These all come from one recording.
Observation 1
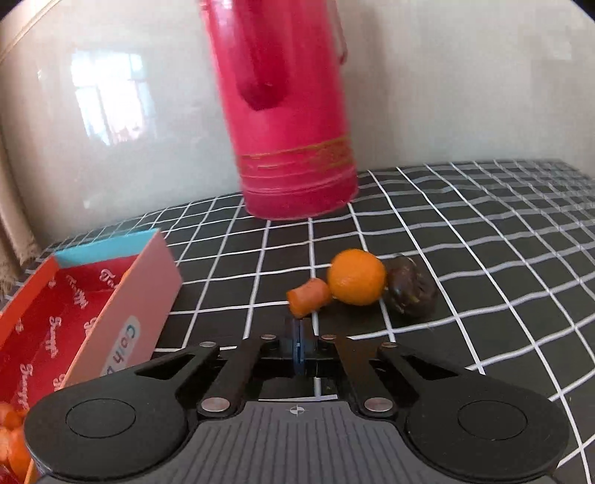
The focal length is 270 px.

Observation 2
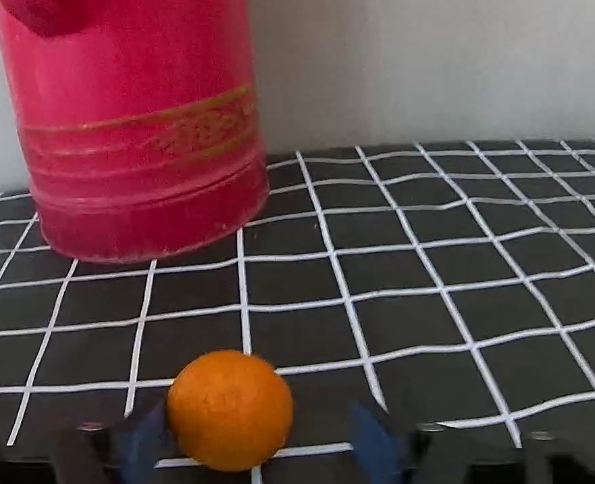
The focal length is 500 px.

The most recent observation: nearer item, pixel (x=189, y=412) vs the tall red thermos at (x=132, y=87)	Pixel (x=189, y=412)
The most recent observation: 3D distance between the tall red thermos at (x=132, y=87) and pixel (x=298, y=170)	5.8 inches
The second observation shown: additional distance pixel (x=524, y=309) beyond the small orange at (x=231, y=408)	3.1 inches
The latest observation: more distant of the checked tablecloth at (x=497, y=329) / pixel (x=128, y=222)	Pixel (x=128, y=222)
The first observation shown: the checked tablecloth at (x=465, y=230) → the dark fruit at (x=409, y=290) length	5.1 inches
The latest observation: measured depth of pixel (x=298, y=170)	13.4 inches
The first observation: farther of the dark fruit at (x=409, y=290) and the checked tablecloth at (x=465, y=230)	The checked tablecloth
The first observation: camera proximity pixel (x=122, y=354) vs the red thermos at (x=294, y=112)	Pixel (x=122, y=354)
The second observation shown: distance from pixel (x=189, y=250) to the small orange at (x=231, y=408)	5.4 inches
